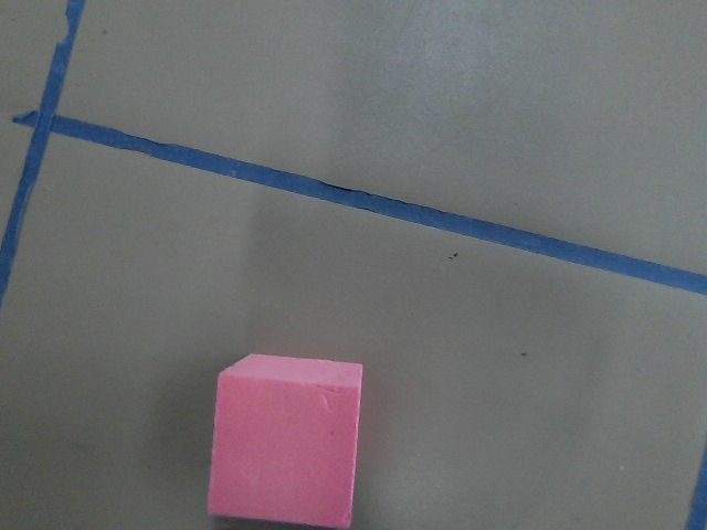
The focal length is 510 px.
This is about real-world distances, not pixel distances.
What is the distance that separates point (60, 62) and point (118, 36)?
0.036 m

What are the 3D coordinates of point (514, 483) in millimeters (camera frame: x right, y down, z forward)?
(85, 118, 273)

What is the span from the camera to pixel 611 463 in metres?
0.272

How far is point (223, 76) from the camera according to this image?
0.936 feet

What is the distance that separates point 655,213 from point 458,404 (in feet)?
0.485

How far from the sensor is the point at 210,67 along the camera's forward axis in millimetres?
286

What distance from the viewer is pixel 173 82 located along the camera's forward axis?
0.939ft

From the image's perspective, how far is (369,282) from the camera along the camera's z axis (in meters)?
0.279

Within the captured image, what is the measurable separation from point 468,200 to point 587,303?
0.084 meters

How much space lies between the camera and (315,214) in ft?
0.922

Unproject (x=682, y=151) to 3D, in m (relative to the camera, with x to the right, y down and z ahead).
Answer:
(0.177, -0.060, 0.276)

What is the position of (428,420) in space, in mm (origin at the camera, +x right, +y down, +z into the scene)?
(39, 85, 276)

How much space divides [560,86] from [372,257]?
139mm

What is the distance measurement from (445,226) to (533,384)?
9.7 cm

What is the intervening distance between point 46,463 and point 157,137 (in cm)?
19.1

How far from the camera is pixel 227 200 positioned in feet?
0.929

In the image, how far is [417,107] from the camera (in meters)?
0.281

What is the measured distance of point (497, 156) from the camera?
0.915ft
